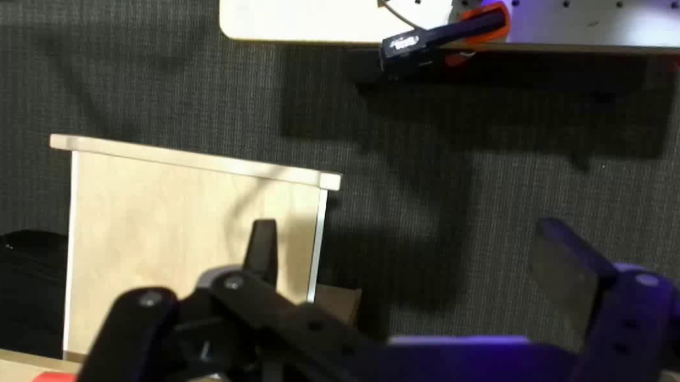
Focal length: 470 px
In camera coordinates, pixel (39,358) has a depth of 0.672 m.
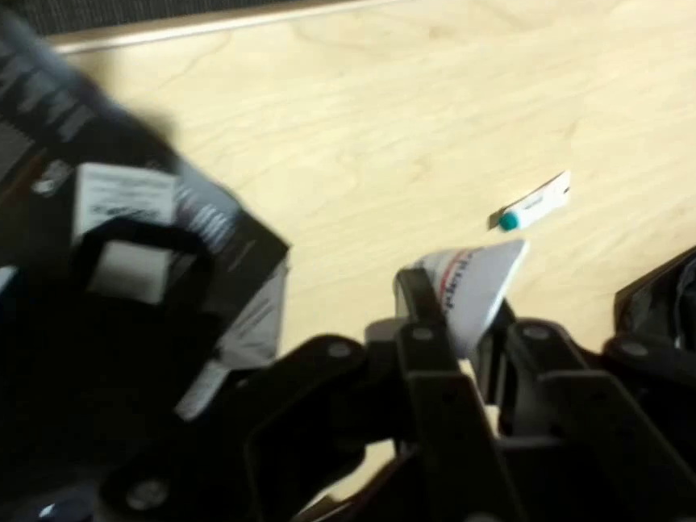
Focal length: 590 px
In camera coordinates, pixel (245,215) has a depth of 0.270 m.
